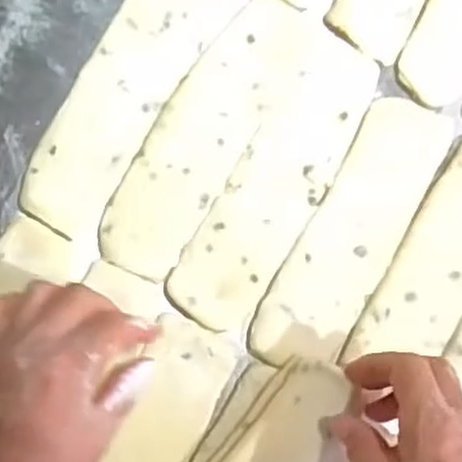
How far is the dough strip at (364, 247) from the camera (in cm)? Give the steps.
Opposite edges: (423, 108), (279, 365)
Real size ~ 19.1 cm
Apparent size = sqrt((423 - 279)**2 + (365 - 108)**2) = 295 px
Focal length ~ 740 px
Distance = focal length * real size / apparent size = 740 * 19.1 / 295 = 47.9 cm
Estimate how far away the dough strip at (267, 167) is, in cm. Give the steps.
Opposite edges: (356, 52), (198, 323)
Real size ~ 20.3 cm
Apparent size = sqrt((356 - 198)**2 + (323 - 52)**2) = 314 px
Distance = focal length * real size / apparent size = 740 * 20.3 / 314 = 47.8 cm
